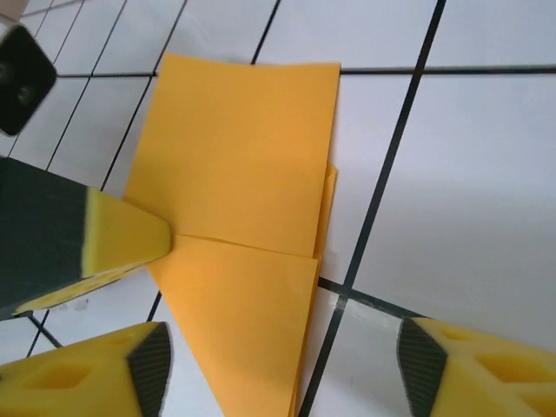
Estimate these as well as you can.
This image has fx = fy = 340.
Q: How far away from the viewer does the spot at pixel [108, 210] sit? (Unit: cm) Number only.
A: 13.6
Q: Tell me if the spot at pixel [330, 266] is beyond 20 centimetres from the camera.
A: No
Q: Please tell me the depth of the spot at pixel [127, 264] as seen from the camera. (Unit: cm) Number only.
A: 14.0
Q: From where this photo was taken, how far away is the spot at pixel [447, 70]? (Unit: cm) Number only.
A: 14.3
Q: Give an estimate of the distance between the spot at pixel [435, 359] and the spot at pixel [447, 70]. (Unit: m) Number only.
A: 0.120
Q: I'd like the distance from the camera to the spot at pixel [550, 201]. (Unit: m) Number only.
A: 0.111
